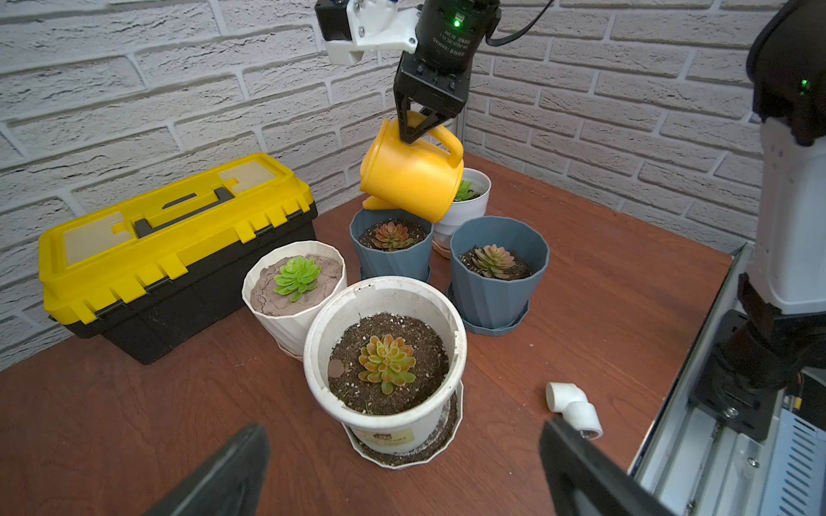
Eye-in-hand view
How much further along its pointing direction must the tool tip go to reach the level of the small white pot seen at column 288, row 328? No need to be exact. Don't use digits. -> twenty-three centimetres
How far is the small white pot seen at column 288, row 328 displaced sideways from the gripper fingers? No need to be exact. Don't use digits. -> fifteen centimetres to the left
